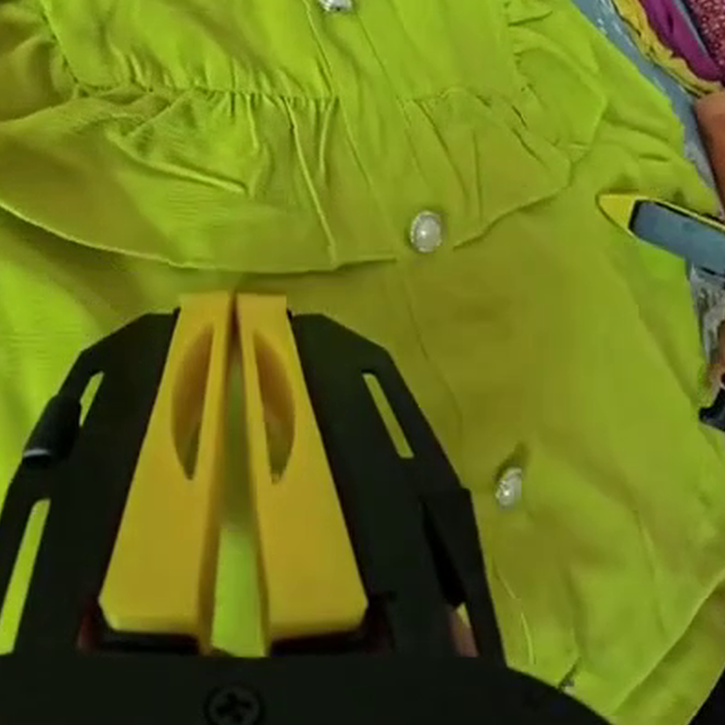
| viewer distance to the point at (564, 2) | 45.4 cm |
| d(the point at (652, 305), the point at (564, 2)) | 32.4 cm |
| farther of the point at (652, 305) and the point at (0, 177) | The point at (652, 305) |
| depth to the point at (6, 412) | 14.0 cm |
